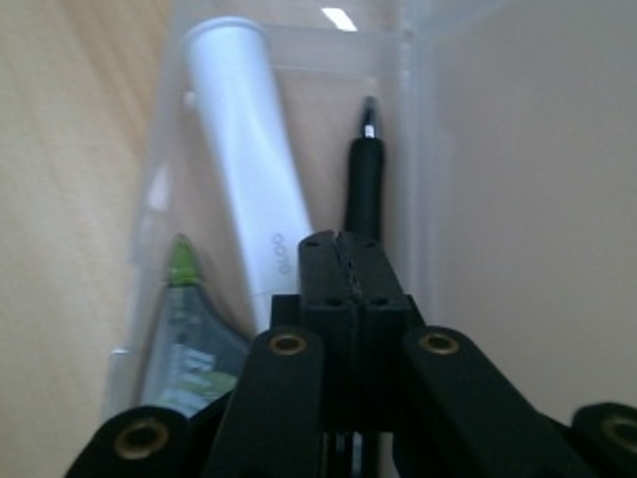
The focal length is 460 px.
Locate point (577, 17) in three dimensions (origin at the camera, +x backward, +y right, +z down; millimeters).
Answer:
(-165, 92, -79)

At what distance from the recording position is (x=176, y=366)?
0.350 ft

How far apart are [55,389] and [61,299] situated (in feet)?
0.083

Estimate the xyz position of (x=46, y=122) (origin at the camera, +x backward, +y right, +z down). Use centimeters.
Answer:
(-14.4, -8.9, -3.8)

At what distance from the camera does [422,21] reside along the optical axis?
0.527ft

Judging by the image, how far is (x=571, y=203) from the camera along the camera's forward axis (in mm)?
145

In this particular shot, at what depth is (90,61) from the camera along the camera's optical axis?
0.494 ft

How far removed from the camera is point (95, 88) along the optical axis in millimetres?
148

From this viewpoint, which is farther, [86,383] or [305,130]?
[305,130]

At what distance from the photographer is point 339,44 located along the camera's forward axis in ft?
0.514

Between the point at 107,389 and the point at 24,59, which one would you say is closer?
the point at 107,389

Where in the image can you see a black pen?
[364,180]

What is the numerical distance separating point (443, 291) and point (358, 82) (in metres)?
0.074

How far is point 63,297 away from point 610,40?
0.658 feet

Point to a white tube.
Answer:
[243,145]

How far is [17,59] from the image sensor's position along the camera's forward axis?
14.9 centimetres

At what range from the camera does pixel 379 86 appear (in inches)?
6.03
